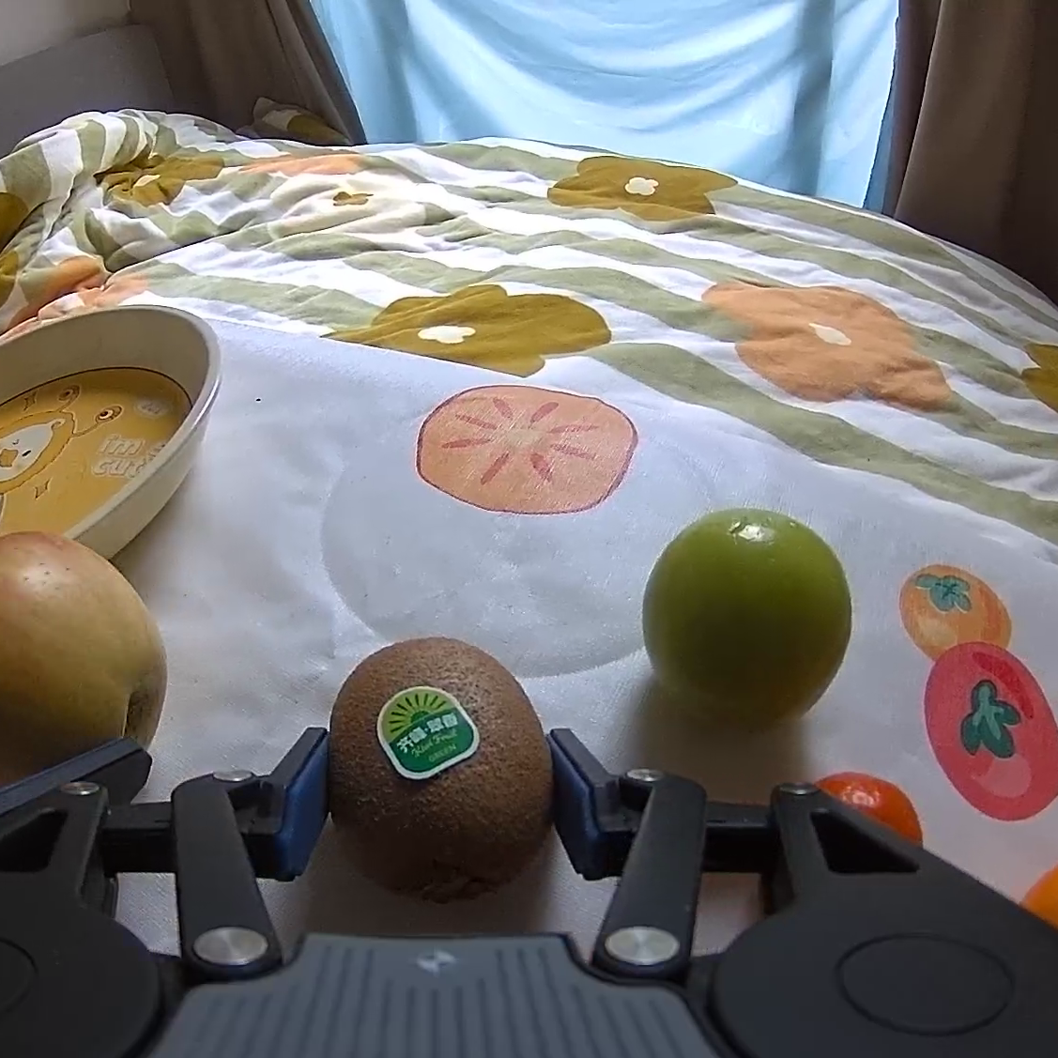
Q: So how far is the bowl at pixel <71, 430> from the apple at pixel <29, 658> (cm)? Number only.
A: 19.3
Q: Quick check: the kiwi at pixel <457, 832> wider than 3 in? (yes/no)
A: no
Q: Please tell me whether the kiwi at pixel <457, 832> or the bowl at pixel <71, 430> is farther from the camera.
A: bowl
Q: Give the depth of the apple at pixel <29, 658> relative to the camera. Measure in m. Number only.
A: 0.128
